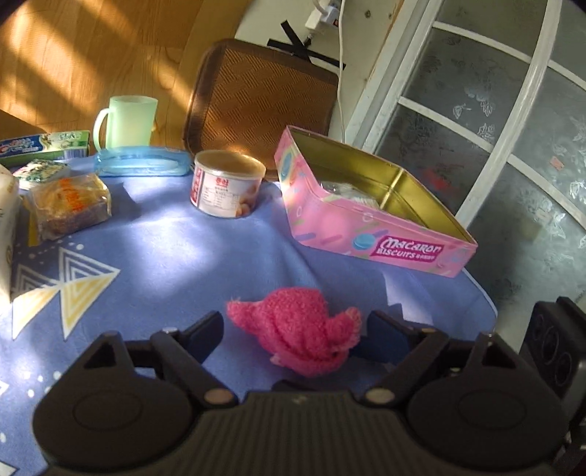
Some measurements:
Input: Is the claim 'the pale green mug is nearer the camera than the wrapped snack' true?
Output: no
Input: Suppose the picture is spun 180°: on which side of the wrapped snack does the pink fuzzy rolled sock ball land, left or right?
Output: left
Input: If the two were slid sideways, each keeping its distance from the camera, until they overlapped in the picture, which of the wrapped snack or the pale green mug would be partly hidden?
Output: the pale green mug
Input: After releasing the pink fuzzy rolled sock ball, which way in the camera image should the wrist move to get to the blue plastic lid, left or right?
Output: left
Input: Pulled directly away from the camera, would the blue plastic lid lead the way ahead of the pink fuzzy rolled sock ball?
Output: yes
